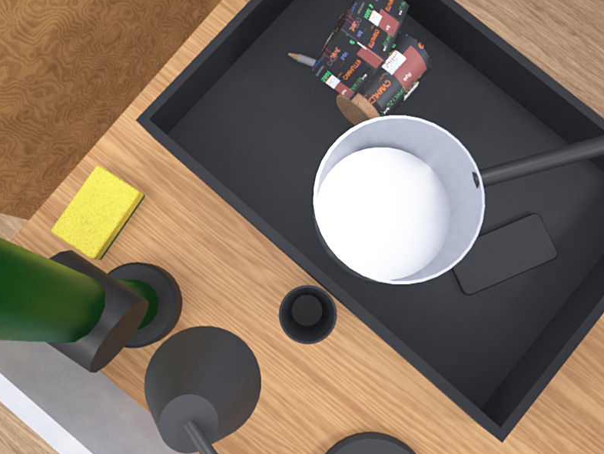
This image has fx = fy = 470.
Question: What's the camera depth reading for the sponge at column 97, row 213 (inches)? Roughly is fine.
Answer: About 25 inches.

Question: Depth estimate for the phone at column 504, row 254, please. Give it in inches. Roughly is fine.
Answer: That's 26 inches.

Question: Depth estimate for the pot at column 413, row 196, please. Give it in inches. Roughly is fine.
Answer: Approximately 26 inches.

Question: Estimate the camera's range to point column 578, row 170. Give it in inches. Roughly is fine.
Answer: 27 inches.

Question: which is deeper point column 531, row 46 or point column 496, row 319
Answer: Point column 531, row 46, I'd say.

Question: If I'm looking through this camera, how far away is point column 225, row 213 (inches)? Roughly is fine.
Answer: About 26 inches.

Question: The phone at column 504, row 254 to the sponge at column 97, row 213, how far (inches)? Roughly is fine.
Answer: Straight line: 22 inches.

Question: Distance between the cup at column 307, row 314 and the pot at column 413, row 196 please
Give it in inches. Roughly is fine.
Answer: Straight line: 9 inches.

